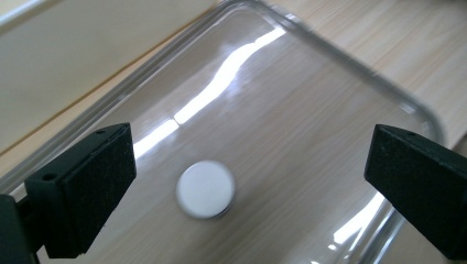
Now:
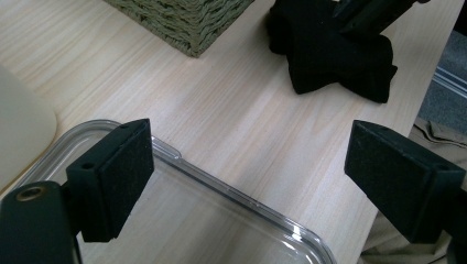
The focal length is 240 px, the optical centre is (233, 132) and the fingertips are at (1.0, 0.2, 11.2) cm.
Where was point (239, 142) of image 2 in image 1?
[362, 31]
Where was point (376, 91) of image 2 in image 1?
out of view
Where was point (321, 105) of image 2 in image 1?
[443, 16]
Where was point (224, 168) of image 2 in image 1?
[347, 46]
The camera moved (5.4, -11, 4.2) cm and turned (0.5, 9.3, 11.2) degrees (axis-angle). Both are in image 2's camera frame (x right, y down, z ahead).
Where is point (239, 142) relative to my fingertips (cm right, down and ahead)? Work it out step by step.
In image 1: (362, 31)
Lens distortion: small
Corrected for the turn = (362, 31) rotated by (-0.5, -9.3, -11.2) degrees = (296, 22)
Parallax in y = 22 − 142 = -120 px
Pixels from centre = 22 − 132 = -110 px
Depth = (focal length × move down − pixels from centre × move ahead) ÷ parallax = (240 × (-11) − (-110) × 4.2) ÷ (-120) = (-2640 − (-462)) ÷ (-120) = -2178 ÷ (-120) = 18.1 cm
Right of the camera = (x − centre x) × depth ÷ focal length = (239 − 233) × 18.1 ÷ 240 = 0.5 cm
Down from the camera = (y − centre y) × depth ÷ focal length = (142 − 132) × 18.1 ÷ 240 = 0.8 cm
From the fingertips = (right, down, depth) − fingertips = (0.5, 0.8, 18.1) − (1.0, 0.2, 11.2) = (-0.5, 0.6, 6.9) cm
Is that point where the fingertips would close? no
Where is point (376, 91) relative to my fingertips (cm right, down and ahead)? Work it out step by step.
In image 1: out of view, so can't triangulate
Depth ≈ 19.5 cm
Right of the camera = (x − centre x) × depth ÷ focal length = (376 − 233) × 19.5 ÷ 240 = 11.6 cm
Down from the camera = (y − centre y) × depth ÷ focal length = (91 − 132) × 19.5 ÷ 240 = -3.3 cm
From the fingertips = (right, down, depth) − fingertips = (11.6, -3.3, 19.5) − (1.0, 0.2, 11.2) = (10.6, -3.5, 8.3) cm
Is that point where the fingertips would close? no
